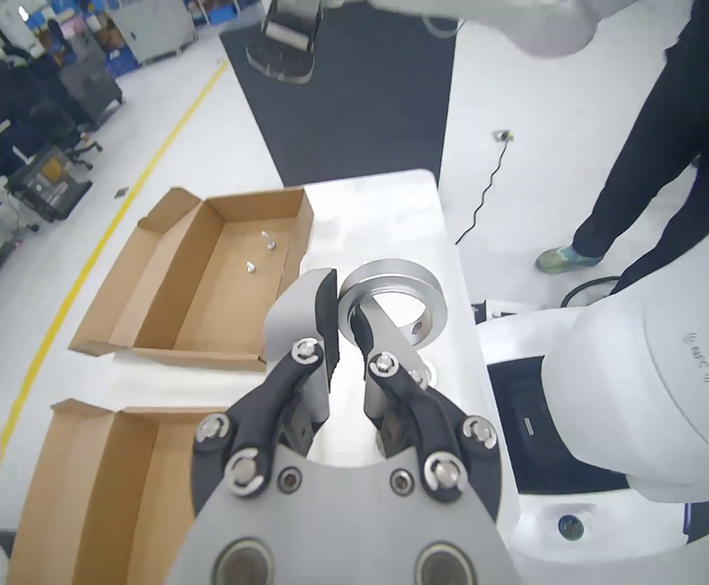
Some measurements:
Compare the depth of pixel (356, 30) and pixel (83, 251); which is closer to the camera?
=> pixel (356, 30)
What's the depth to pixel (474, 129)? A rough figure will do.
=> 177 cm
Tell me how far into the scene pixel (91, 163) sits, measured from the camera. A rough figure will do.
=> 255 cm
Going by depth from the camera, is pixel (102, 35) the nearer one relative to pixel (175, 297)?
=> no
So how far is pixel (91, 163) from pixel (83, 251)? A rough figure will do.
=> 146 cm
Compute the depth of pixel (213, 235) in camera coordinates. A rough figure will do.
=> 54 cm
